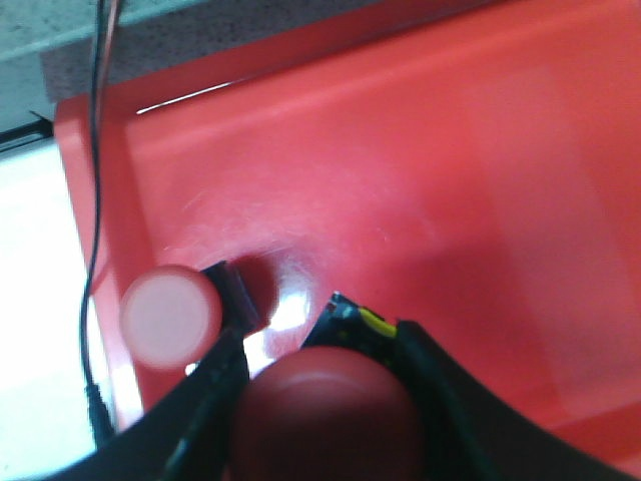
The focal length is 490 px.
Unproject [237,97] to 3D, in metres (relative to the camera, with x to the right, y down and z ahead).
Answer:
(-0.043, -0.072, 0.270)

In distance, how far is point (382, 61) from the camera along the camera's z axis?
0.267 m

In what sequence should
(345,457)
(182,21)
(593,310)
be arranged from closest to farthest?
1. (345,457)
2. (182,21)
3. (593,310)

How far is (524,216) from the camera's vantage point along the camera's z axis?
0.253 m

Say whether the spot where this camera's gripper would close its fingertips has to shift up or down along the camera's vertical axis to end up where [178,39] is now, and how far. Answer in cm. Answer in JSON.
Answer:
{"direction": "up", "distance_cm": 10.8}

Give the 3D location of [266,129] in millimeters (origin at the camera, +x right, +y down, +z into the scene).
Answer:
(-27, -54, 267)

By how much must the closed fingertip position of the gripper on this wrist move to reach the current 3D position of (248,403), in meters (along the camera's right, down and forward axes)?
(-0.016, 0.001, -0.024)

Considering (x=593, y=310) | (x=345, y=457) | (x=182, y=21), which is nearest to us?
(x=345, y=457)

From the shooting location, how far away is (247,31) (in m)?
0.209

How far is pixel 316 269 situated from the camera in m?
0.254

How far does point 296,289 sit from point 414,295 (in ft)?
0.196

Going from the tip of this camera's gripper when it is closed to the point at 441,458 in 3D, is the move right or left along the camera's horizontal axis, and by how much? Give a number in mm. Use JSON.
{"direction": "right", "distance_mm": 17}

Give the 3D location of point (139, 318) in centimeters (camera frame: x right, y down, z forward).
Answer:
(-6.6, 3.3, 18.3)

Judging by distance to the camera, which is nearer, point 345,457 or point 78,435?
point 345,457

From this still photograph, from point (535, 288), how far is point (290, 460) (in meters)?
0.197

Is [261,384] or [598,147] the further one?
[598,147]

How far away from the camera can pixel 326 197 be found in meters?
0.258

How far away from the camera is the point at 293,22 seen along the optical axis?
213 millimetres

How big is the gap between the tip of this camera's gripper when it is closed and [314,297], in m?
0.135

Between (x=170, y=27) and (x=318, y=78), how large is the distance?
0.314ft

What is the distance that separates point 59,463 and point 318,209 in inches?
7.36

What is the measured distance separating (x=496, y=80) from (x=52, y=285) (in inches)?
10.30

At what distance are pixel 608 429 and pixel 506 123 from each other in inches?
6.03

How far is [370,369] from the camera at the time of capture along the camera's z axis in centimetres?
9.3

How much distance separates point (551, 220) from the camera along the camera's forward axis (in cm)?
25.2

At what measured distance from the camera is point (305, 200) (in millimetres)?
259
